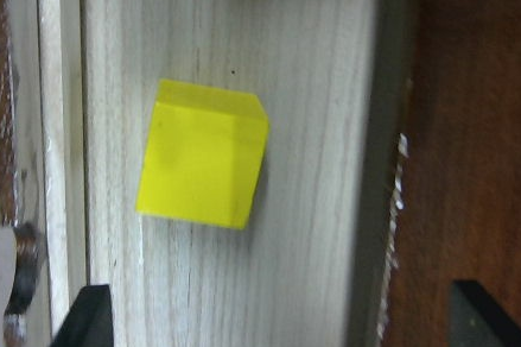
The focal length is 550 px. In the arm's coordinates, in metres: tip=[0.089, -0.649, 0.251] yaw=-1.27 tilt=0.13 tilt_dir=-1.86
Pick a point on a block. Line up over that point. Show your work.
Block: at (208, 133)
Going straight down, the gripper lands at: (243, 197)
Error right in the image ≈ -0.014 m
Error up in the image ≈ 0.029 m
Image right, in the arm's axes = (cos(yaw), sin(yaw)) = (cos(-1.27), sin(-1.27)) = (0.296, -0.955)
Image up, in the arm's axes = (-sin(yaw), cos(yaw)) = (0.955, 0.296)
Move = error right × image right + error up × image up = -0.014 × (0.296, -0.955) + 0.029 × (0.955, 0.296) = (0.024, 0.022) m
Goal = tip + move = (0.089, -0.649) + (0.024, 0.022) = (0.113, -0.627) m
Length of the move = √(0.024² + 0.022²) = 0.033 m
Lined up before moving (within 0.02 m)? 0.033 ≥ 0.02, so no
